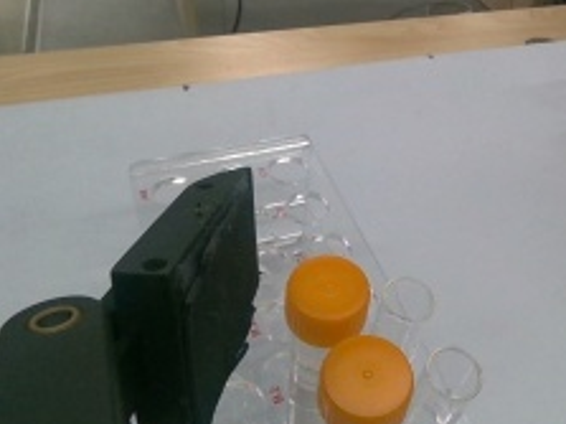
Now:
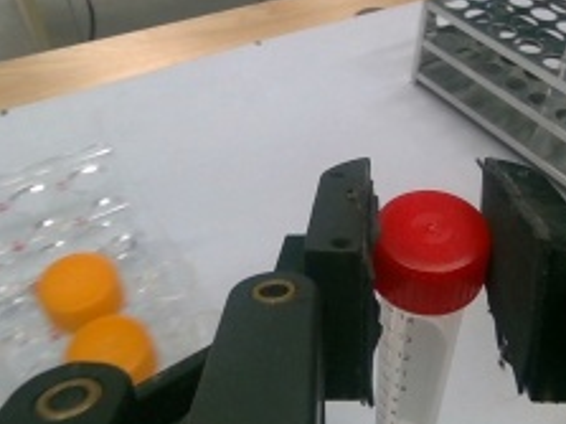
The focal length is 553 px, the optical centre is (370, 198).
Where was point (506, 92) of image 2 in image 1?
out of view
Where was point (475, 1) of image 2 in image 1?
out of view
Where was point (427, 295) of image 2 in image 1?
moved
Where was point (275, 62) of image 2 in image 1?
[446, 78]
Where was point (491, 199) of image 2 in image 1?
on the gripper
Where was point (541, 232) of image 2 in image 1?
on the gripper
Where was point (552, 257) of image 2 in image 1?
on the gripper
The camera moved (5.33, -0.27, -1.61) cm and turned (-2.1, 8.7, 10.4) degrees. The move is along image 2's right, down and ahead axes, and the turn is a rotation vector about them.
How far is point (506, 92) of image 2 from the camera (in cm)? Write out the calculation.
In image 1: out of view, so can't triangulate
Depth by eye ~ 37.8 cm
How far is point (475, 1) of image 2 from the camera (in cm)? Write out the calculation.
In image 1: out of view, so can't triangulate
Depth by eye ~ 41.0 cm
